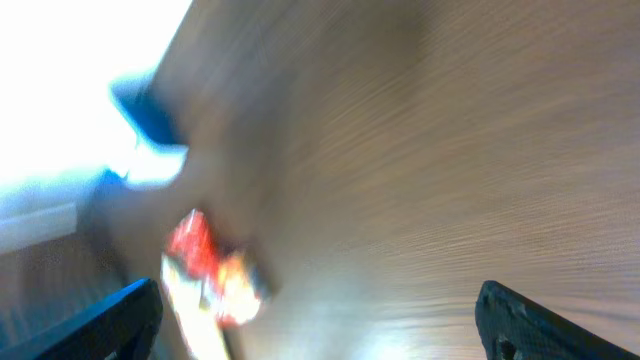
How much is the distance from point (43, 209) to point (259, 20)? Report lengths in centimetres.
79.8 centimetres.
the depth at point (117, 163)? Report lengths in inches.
18.9 inches.
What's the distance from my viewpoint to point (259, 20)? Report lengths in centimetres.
32.8 centimetres.
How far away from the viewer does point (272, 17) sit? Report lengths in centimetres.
31.7 centimetres.
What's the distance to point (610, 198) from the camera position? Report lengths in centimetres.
18.4 centimetres.
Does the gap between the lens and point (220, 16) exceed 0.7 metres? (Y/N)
N.
